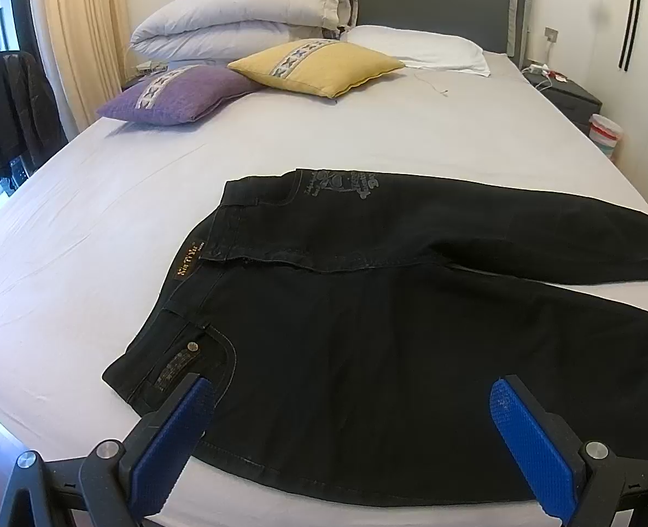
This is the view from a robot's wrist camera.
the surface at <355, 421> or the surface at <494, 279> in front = The surface at <355, 421>
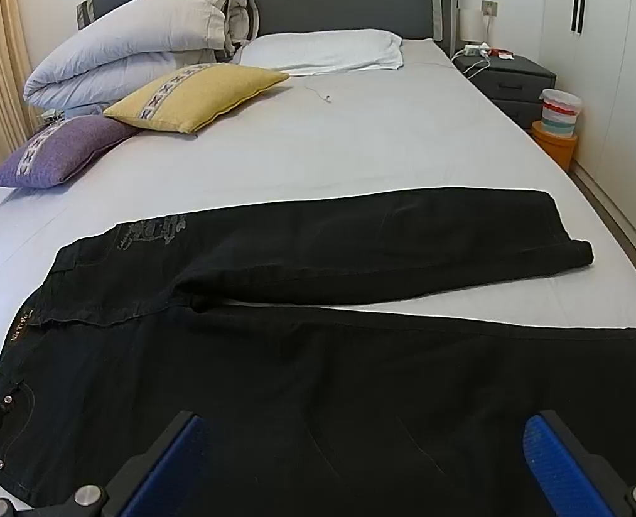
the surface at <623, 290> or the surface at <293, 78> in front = The surface at <623, 290>
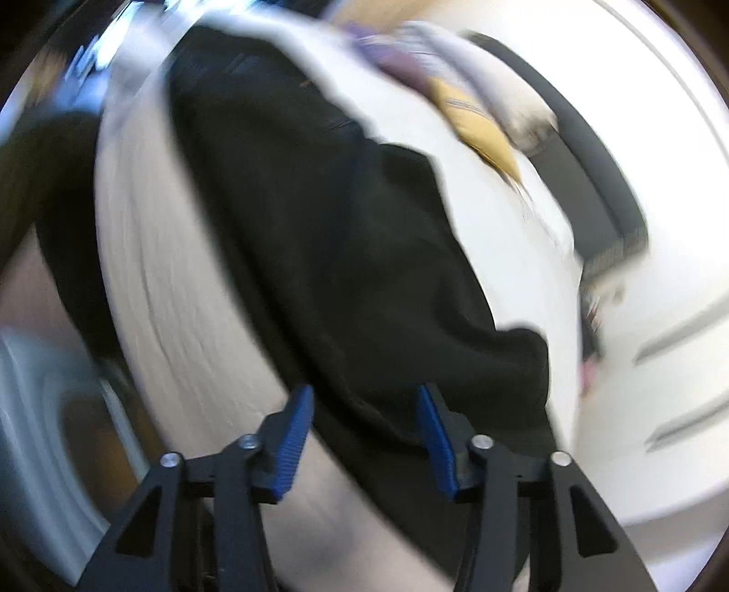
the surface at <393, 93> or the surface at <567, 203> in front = The surface at <393, 93>
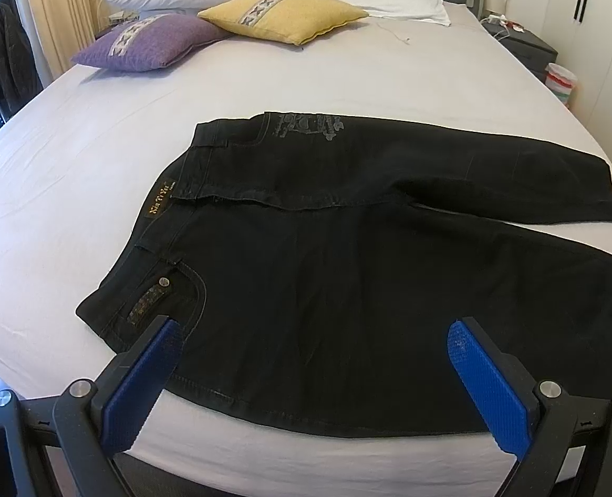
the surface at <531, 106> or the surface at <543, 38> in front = The surface at <531, 106>
